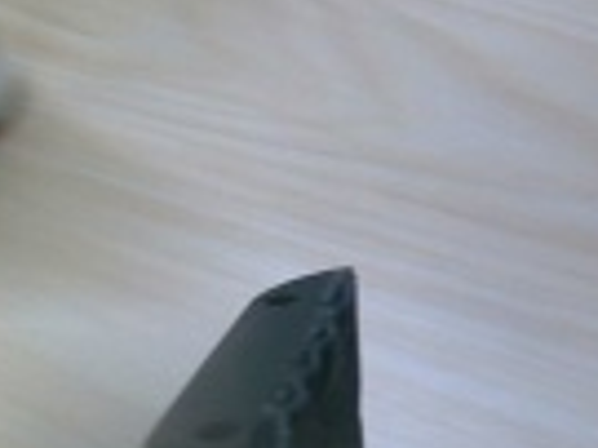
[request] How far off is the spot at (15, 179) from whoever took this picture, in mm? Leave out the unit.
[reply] 208
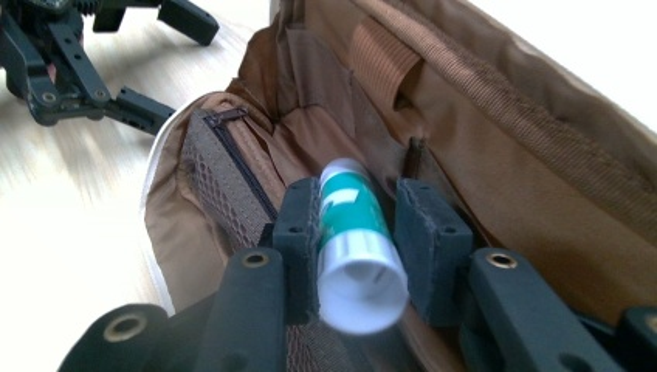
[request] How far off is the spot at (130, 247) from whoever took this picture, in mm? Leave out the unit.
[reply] 184
